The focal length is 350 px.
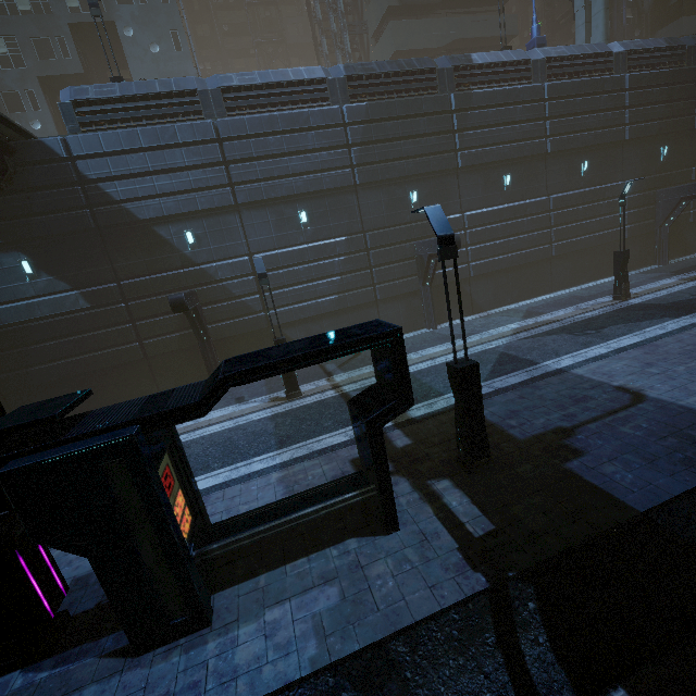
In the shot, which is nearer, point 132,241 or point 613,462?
point 613,462

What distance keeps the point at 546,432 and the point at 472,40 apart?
118 ft

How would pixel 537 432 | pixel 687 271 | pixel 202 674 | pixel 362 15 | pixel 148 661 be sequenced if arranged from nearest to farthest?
pixel 202 674, pixel 148 661, pixel 537 432, pixel 687 271, pixel 362 15

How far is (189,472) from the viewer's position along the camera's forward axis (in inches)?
255

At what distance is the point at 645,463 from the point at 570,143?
21279mm

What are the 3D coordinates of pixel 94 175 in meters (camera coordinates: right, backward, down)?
(-10.69, -14.65, -7.26)

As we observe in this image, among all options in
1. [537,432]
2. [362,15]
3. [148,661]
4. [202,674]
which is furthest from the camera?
[362,15]

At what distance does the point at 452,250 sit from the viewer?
660 centimetres

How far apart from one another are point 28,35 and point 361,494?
3680 cm

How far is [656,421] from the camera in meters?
8.05

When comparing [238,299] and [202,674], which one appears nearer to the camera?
[202,674]

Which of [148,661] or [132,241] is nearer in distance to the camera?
[148,661]

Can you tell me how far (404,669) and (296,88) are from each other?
20673 mm

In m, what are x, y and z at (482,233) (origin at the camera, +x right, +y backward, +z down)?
(7.80, -20.22, -6.67)

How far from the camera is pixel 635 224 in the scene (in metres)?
23.3

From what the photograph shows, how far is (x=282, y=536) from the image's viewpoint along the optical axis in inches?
274

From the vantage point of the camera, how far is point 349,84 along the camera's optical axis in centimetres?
1711

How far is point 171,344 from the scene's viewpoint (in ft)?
55.0

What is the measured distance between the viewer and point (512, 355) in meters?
13.8

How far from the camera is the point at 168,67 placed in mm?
26125

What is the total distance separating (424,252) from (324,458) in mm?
12840

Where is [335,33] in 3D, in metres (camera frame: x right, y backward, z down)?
(-1.16, -32.28, -29.20)

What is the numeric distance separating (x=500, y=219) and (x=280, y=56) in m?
48.6
